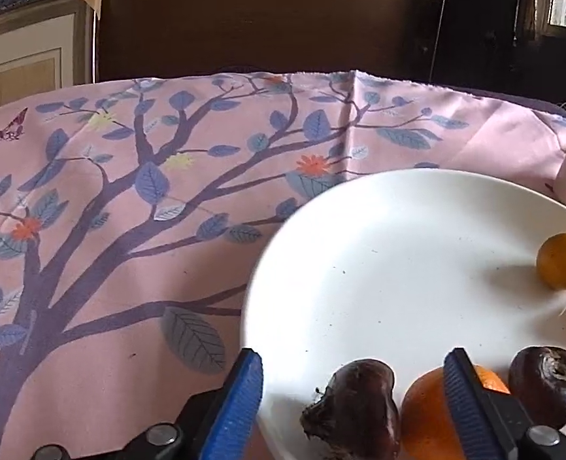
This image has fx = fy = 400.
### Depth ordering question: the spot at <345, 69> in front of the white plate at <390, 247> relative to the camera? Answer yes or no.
No

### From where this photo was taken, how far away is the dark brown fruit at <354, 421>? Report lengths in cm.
11.4 cm

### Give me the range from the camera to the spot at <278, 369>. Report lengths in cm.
15.5 cm

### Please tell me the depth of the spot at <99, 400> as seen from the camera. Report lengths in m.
0.164 m

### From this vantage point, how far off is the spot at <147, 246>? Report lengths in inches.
9.5 in

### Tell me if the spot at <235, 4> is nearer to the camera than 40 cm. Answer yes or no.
No

